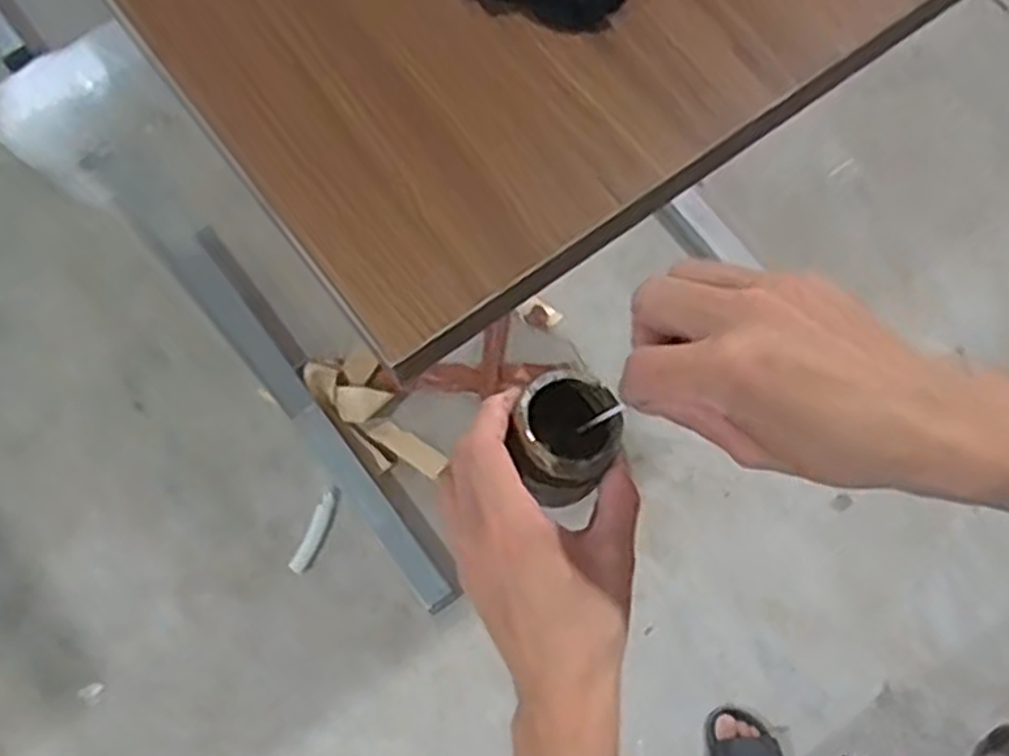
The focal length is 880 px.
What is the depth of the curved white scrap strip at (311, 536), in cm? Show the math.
Endpoints: (337, 489), (296, 574)
Physical size ≈ 15.1 cm
Size in pixels = √((337 - 296)² + (574 - 489)²) = 94 px
Distance from the camera = focal length × physical size / size in pixels = 880 × 15.1 / 94 = 141.4 cm
